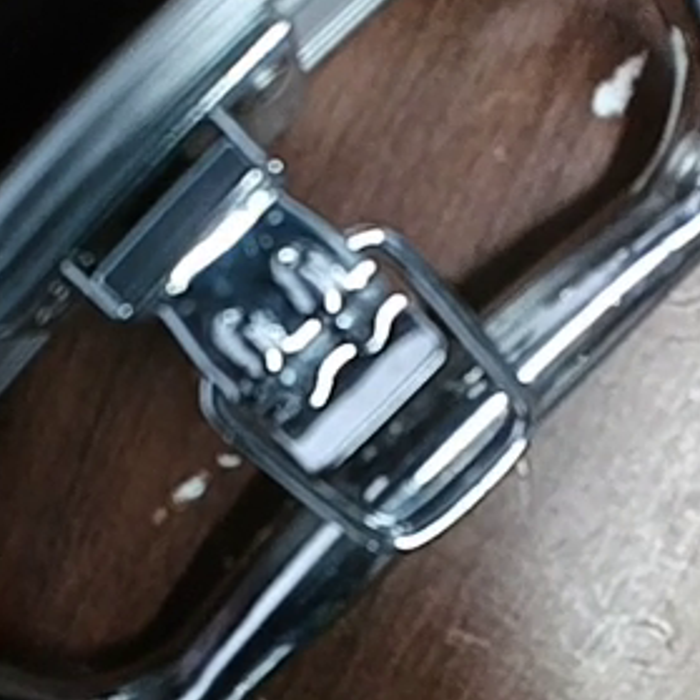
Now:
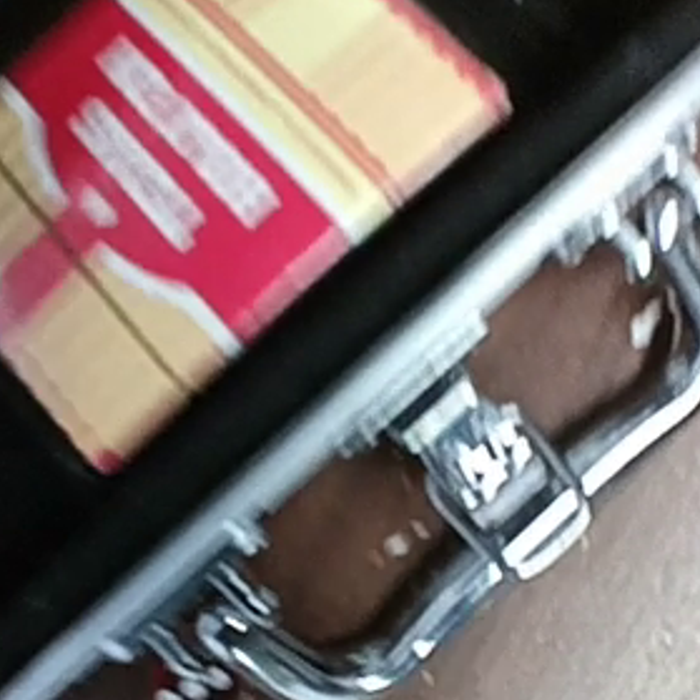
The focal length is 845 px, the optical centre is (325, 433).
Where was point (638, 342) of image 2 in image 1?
[607, 117]
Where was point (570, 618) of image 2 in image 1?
[501, 602]
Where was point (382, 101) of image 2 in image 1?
out of view
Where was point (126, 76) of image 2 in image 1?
out of view
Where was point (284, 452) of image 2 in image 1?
out of view
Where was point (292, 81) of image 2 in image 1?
out of view
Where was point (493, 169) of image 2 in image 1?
out of view
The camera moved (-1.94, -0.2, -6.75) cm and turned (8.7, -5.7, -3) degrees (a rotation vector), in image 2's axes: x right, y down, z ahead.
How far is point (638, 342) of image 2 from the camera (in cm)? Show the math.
Same point in image 1: (607, 117)
Lens distortion: too large to triangulate
Estimated depth ≈ 14.8 cm
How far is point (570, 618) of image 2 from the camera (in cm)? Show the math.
Same point in image 1: (501, 602)
Lens distortion: too large to triangulate
Estimated depth ≈ 14.9 cm
